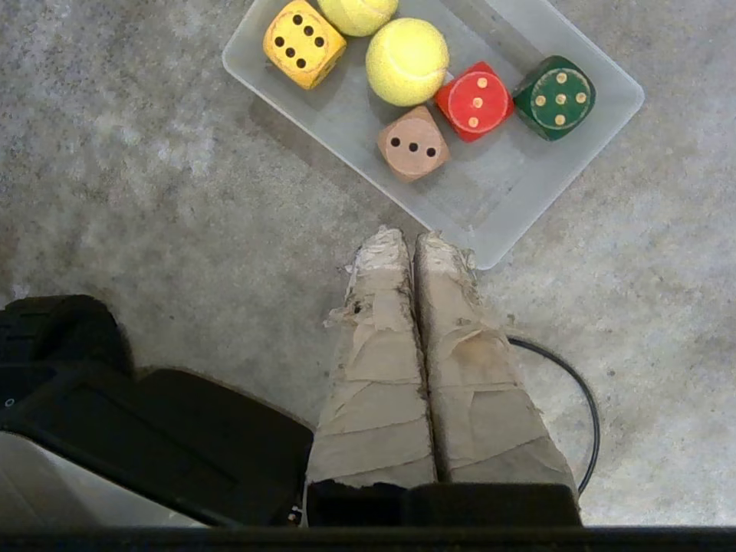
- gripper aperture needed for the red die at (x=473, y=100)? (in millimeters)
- 49 mm
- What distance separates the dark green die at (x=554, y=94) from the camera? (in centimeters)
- 37.2 cm
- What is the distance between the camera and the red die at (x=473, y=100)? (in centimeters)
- 37.7 cm
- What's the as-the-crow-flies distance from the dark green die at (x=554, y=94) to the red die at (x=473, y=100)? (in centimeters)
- 6.1 cm
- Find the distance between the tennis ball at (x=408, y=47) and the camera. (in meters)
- 0.358 m
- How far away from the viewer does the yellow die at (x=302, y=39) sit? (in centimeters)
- 36.6 cm
